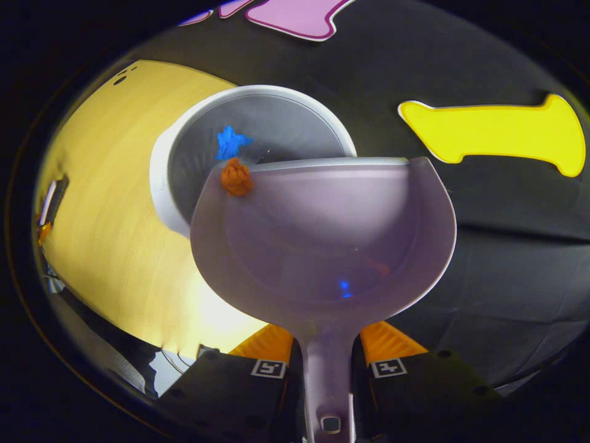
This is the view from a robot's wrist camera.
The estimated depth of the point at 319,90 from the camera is twenty-six centimetres.
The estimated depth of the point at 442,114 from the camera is seventeen centimetres.
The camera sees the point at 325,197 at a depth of seventeen centimetres.
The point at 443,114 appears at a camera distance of seventeen centimetres.
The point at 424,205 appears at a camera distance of fourteen centimetres.
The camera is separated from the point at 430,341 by thirty-nine centimetres.
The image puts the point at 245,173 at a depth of seventeen centimetres.
